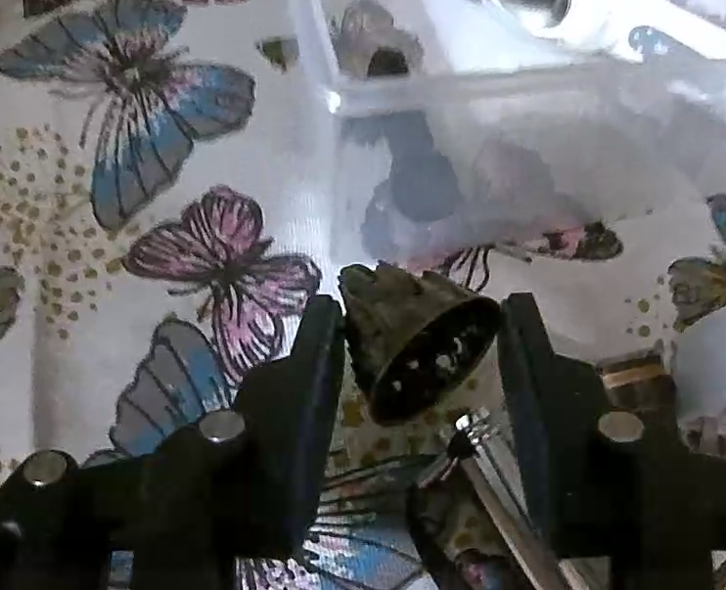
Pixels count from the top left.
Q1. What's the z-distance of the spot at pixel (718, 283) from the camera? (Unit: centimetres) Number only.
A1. 17

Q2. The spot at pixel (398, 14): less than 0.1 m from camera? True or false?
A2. False.

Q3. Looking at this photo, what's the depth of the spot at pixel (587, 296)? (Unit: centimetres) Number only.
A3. 17

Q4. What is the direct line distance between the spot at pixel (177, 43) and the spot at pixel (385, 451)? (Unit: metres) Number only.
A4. 0.15

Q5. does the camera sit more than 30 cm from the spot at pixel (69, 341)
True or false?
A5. False.

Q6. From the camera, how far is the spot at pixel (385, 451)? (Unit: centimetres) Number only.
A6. 15

